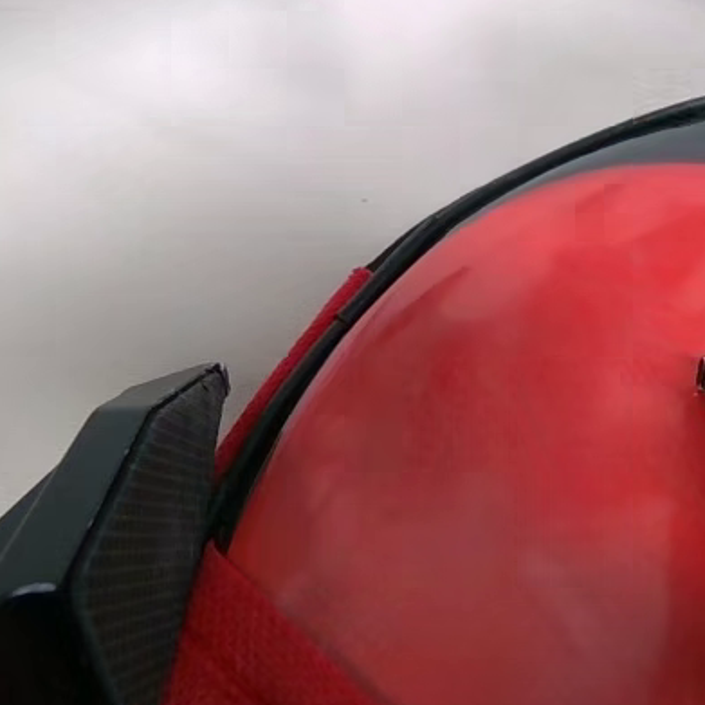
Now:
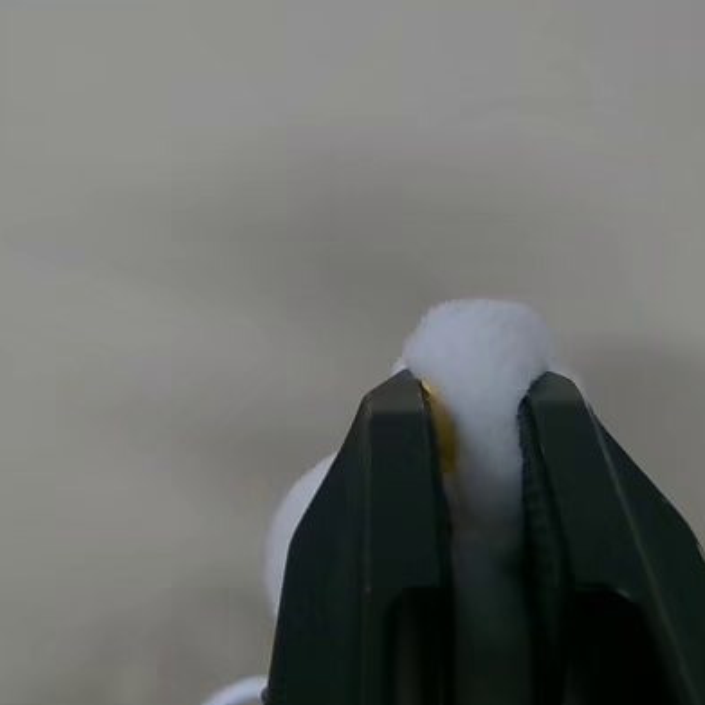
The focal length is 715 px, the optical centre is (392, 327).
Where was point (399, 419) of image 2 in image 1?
on the gripper
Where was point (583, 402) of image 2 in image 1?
on the gripper
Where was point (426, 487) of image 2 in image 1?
on the gripper
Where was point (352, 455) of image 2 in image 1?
on the gripper
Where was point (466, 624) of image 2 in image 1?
on the gripper
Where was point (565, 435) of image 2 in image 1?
on the gripper
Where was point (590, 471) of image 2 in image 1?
on the gripper
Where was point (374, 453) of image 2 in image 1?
on the gripper
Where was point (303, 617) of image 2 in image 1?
on the gripper
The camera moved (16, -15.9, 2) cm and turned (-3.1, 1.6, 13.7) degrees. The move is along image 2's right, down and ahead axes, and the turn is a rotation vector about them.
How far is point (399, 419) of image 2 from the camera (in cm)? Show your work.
In image 1: it moves with the camera, so can't triangulate
Depth by eye ≈ 7.5 cm
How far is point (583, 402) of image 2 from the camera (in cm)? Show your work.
In image 1: it moves with the camera, so can't triangulate
Depth by eye ≈ 7.8 cm
